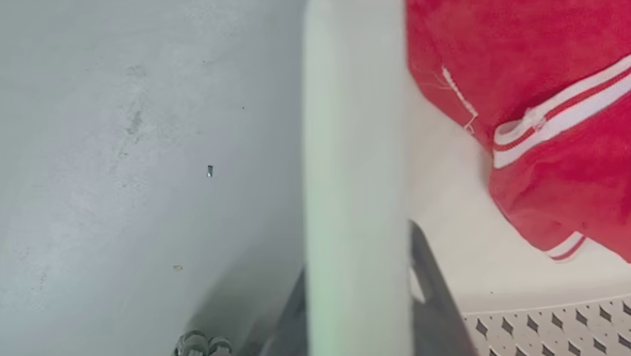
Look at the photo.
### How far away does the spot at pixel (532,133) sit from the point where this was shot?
About 19.7 cm from the camera.

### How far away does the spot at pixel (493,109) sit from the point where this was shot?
About 20.3 cm from the camera.

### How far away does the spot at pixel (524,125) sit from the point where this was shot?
About 19.7 cm from the camera.

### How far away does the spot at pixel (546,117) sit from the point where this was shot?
About 19.4 cm from the camera.

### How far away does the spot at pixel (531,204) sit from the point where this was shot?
About 20.7 cm from the camera.

